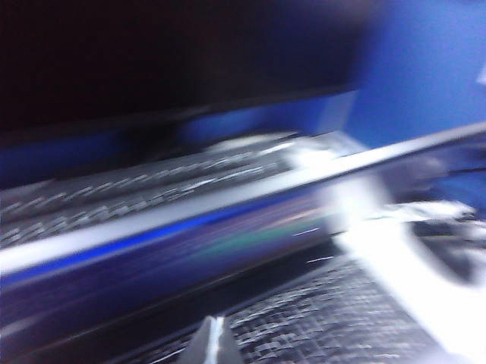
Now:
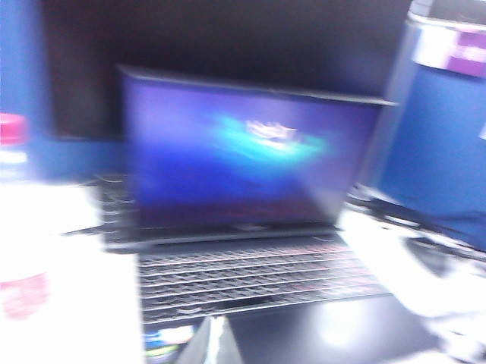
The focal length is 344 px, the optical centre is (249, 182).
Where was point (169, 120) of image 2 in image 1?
out of view
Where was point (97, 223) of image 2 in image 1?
out of view
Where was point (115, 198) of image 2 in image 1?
out of view
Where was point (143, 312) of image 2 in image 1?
out of view
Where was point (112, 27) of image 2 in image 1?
out of view
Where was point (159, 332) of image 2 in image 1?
out of view
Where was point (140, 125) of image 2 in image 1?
out of view
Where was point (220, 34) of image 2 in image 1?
out of view
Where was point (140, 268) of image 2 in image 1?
out of view
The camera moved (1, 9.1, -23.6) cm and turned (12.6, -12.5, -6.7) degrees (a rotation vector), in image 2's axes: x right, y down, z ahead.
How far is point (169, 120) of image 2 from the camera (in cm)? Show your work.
Match in image 1: out of view, so can't triangulate
Depth ~ 40.0 cm
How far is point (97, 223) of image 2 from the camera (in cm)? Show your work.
Match in image 1: out of view, so can't triangulate
Depth ~ 53.9 cm
